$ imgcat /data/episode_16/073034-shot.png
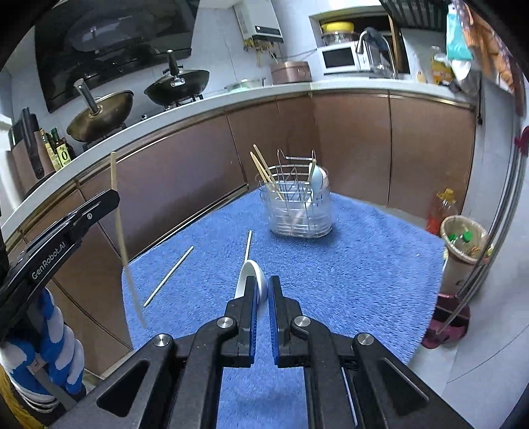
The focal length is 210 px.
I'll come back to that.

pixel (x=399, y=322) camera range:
222 mm
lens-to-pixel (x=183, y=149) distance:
620 mm
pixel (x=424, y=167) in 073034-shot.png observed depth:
766 mm
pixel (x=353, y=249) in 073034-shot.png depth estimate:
369 mm
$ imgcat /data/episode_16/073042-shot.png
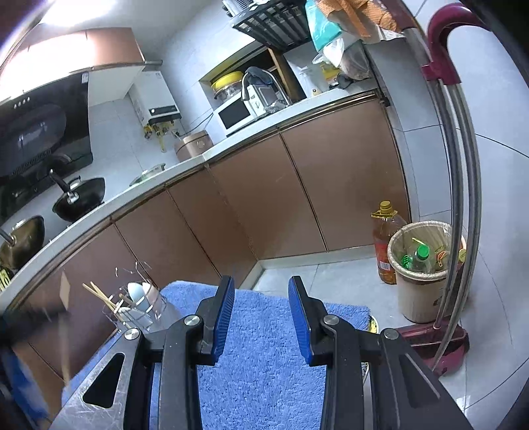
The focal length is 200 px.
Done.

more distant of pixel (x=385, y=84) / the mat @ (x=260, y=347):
pixel (x=385, y=84)
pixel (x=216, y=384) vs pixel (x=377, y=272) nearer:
pixel (x=216, y=384)
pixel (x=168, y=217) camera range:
802 mm
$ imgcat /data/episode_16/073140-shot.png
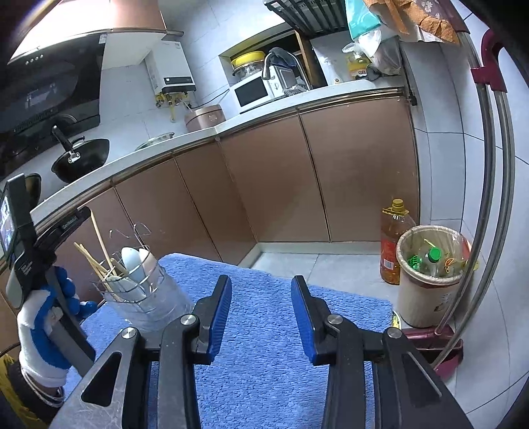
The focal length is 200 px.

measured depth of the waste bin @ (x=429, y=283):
370 mm
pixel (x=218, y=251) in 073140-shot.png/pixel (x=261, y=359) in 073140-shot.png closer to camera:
pixel (x=261, y=359) in 073140-shot.png
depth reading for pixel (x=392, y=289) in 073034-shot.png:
273 mm
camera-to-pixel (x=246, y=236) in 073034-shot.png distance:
477 mm
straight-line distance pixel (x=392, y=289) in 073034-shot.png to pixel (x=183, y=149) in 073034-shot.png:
679 mm
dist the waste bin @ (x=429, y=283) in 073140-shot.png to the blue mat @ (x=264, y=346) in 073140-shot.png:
451 mm
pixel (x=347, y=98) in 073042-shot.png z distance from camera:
592 mm
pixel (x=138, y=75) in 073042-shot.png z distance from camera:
1042 mm
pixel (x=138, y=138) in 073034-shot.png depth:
498 mm
